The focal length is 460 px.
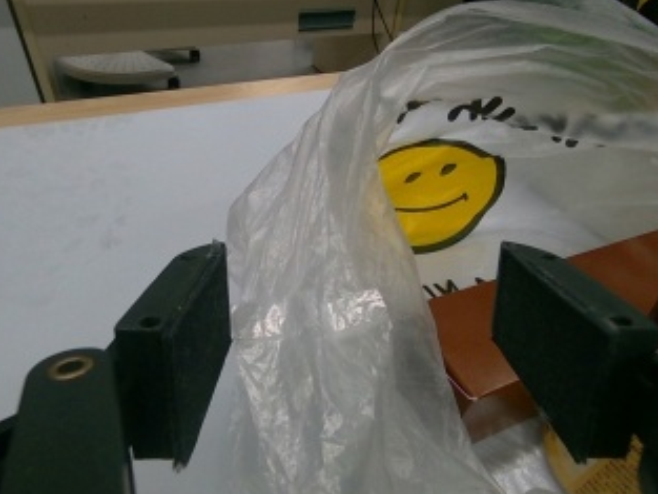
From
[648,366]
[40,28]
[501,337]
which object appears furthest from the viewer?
[40,28]

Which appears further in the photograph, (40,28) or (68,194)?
(40,28)

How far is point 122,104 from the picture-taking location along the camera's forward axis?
17.80 inches

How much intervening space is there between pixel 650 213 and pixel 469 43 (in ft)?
0.58

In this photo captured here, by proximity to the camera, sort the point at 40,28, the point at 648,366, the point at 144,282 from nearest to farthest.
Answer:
the point at 648,366, the point at 144,282, the point at 40,28

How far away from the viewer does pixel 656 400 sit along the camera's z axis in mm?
66

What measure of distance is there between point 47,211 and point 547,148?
322 millimetres

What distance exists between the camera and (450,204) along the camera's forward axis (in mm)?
308

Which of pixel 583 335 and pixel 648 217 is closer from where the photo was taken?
pixel 583 335

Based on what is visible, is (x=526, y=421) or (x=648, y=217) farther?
(x=648, y=217)

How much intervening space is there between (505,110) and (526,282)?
0.19 metres

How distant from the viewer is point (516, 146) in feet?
0.91

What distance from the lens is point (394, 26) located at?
163.4cm

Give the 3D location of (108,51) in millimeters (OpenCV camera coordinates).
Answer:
(-631, -558, 1278)

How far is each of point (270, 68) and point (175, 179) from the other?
6.247 feet

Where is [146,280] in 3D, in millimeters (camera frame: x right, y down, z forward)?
(-106, 19, 260)

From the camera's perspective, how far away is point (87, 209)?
304 millimetres

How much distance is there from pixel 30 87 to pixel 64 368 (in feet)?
4.76

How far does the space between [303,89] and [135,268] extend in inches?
12.65

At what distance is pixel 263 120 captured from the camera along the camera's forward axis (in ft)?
1.40

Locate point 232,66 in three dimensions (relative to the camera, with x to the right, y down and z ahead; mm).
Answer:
(-438, -816, 2045)

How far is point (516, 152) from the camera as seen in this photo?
282 mm

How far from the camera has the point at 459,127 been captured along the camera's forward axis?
0.880ft
